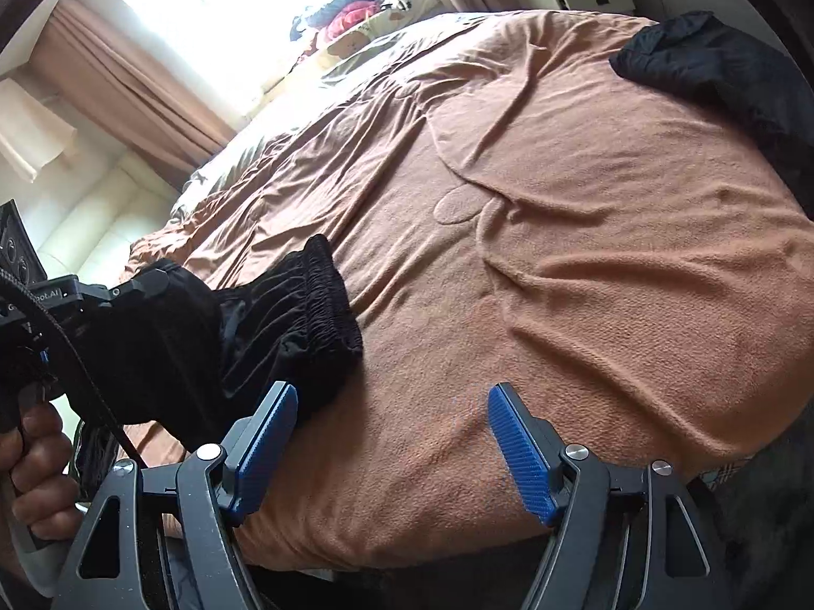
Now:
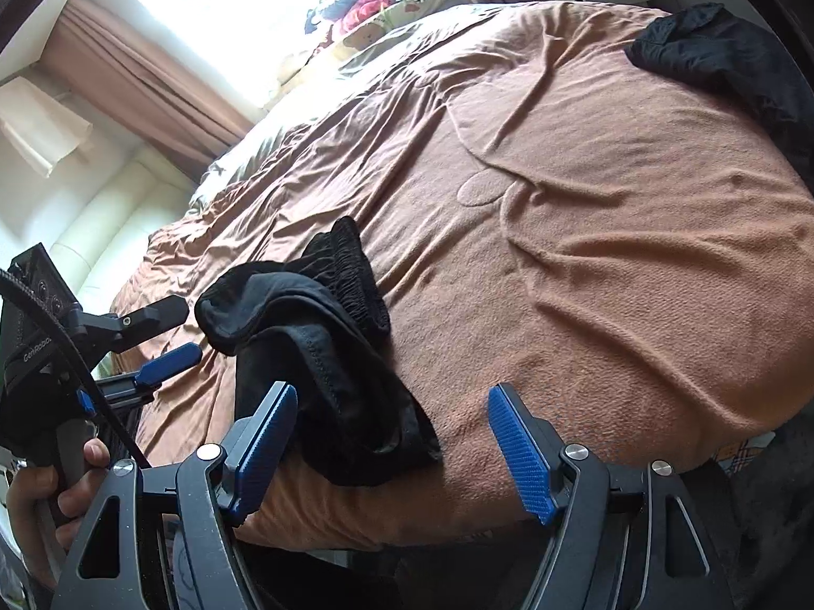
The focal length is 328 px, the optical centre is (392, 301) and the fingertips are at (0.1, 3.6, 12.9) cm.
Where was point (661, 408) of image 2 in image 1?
[640, 437]
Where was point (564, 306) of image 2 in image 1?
[541, 332]
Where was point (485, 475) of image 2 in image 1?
[458, 504]
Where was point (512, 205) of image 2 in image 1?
[489, 223]
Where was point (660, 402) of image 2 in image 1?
[638, 432]
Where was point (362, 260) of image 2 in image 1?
[335, 280]
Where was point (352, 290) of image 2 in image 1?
[322, 311]
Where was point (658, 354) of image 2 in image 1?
[637, 383]
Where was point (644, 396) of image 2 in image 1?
[622, 426]
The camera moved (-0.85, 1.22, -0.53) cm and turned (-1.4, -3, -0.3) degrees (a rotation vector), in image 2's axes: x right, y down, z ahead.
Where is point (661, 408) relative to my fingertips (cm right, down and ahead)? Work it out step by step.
In image 1: (640, 437)
Lens distortion: too large to triangulate
Estimated depth ≈ 12.3 cm
Right of the camera ≈ 14.4 cm
Down from the camera ≈ 5.7 cm
From the fingertips = (right, down, depth) − fingertips = (14.4, 5.7, 12.3) − (0.1, 3.6, 12.9) = (14.3, 2.1, -0.6) cm
Between the fingers? no
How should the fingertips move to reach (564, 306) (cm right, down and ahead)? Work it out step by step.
In image 1: (541, 332)
Lens distortion: too large to triangulate
Estimated depth ≈ 19.4 cm
Right of the camera ≈ 11.3 cm
Down from the camera ≈ 0.3 cm
From the fingertips = (right, down, depth) − fingertips = (11.3, 0.3, 19.4) − (0.1, 3.6, 12.9) = (11.2, -3.3, 6.5) cm
Between the fingers? no
